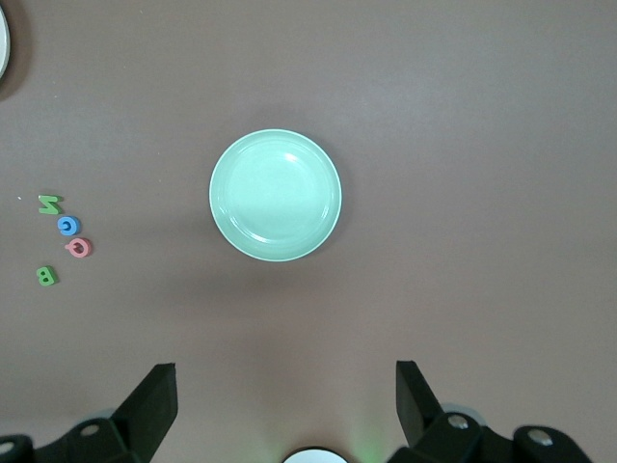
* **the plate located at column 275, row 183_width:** 19.8 centimeters
